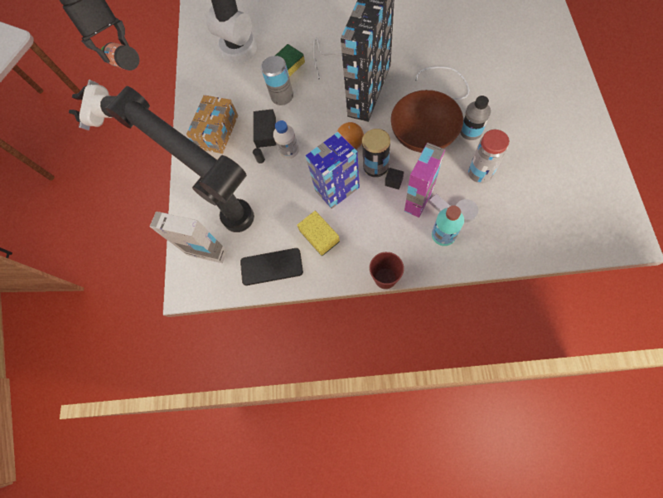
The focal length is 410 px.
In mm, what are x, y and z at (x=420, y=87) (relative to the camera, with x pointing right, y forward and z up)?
(247, 1150, 448)

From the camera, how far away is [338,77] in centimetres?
118.9

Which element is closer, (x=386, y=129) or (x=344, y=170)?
(x=344, y=170)

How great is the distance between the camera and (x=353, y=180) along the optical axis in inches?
39.60

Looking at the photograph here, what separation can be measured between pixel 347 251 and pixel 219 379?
845 mm

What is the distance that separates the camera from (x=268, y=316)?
159.9cm

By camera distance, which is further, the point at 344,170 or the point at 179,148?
the point at 344,170

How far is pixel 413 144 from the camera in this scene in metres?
1.08

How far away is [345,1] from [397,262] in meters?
0.88

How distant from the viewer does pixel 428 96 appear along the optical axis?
1.08 m

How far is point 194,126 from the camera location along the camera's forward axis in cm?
109.3

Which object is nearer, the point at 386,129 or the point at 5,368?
the point at 386,129

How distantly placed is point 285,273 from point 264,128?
15.94 inches

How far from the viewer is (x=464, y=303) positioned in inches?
60.89

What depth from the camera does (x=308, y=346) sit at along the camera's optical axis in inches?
60.90

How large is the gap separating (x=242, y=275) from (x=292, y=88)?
545 millimetres

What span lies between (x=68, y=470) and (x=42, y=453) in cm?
12.3

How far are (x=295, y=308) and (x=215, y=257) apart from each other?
2.177 ft

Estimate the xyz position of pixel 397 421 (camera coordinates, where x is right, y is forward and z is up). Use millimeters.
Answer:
(228, 1433, -595)

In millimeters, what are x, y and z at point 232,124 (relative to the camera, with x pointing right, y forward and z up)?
(-276, 1153, 345)

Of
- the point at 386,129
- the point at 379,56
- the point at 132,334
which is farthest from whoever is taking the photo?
the point at 132,334

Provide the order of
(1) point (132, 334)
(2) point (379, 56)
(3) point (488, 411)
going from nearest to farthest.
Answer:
1. (2) point (379, 56)
2. (3) point (488, 411)
3. (1) point (132, 334)

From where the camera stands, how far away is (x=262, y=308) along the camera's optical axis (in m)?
1.61
